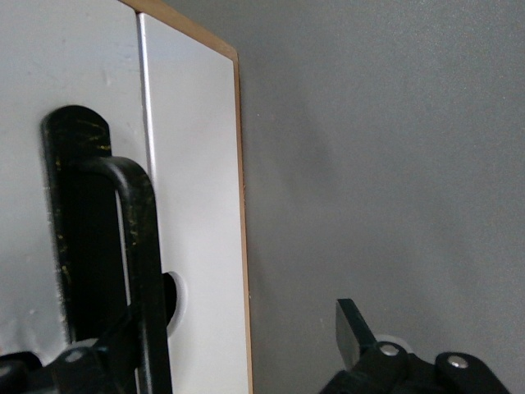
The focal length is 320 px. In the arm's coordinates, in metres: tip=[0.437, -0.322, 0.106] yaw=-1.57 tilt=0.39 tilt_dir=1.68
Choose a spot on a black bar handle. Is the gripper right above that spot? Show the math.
Black bar handle: at (140, 238)
Where the gripper would land: (304, 256)
Gap right in the picture ≈ -0.020 m
Gap up in the picture ≈ 0.054 m
Picture right, in the arm's axes = (cos(yaw), sin(yaw)) = (cos(-1.57), sin(-1.57)) = (0.001, -1.000)
Picture up, in the arm's axes = (-sin(yaw), cos(yaw)) = (1.000, 0.001)
Move = gap right × picture right + gap up × picture up = -0.020 × (0.001, -1.000) + 0.054 × (1.000, 0.001) = (0.054, 0.020) m
Goal = tip + move = (0.437, -0.322) + (0.054, 0.020) = (0.491, -0.302) m
Distance to move = √(0.054² + 0.020²) = 0.058 m
Lined up (within 0.02 m)? 0.058 ≥ 0.02, so no
